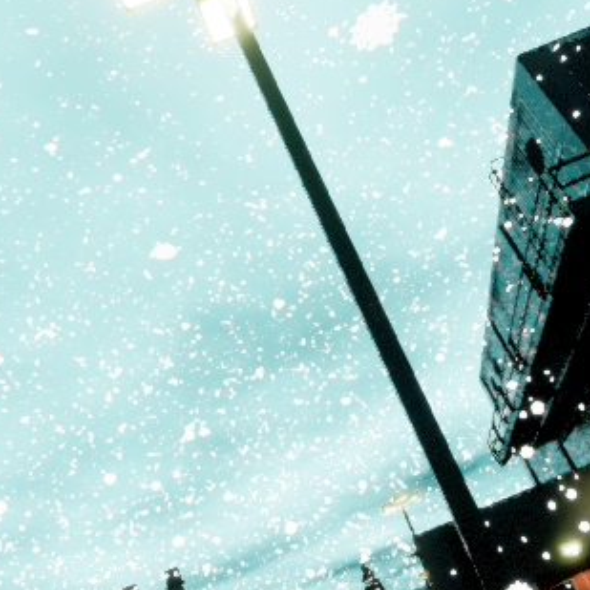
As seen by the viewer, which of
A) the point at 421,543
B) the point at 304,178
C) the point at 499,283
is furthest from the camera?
the point at 499,283

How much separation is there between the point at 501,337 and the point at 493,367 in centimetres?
463

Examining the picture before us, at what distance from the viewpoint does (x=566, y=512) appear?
18.7 meters

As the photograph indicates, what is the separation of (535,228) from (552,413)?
7.50 meters

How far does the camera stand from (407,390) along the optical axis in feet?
14.8

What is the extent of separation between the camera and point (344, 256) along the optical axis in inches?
208

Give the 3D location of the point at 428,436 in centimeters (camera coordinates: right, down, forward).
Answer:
(98, 104, 431)

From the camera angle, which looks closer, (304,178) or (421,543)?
(304,178)

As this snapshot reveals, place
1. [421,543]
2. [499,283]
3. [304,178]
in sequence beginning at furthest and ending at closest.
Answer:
[499,283] > [421,543] > [304,178]

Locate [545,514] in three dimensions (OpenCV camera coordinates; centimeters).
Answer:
(823, 725, 1886)

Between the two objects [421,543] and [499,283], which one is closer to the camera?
[421,543]

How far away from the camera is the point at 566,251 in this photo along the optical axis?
12.6 m

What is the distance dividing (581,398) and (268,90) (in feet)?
67.3

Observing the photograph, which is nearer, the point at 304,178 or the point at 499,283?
the point at 304,178

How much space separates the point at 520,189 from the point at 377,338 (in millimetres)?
18886

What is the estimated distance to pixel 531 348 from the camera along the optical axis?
54.6ft

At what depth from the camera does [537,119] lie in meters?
18.6

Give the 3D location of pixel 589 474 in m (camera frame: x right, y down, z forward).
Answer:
(9.83, 6.03, 19.17)

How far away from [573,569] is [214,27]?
1818 centimetres

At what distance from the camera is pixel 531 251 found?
74.3 feet

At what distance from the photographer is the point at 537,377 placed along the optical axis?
19134mm

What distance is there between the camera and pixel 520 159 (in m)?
20.8

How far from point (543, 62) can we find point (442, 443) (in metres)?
16.6
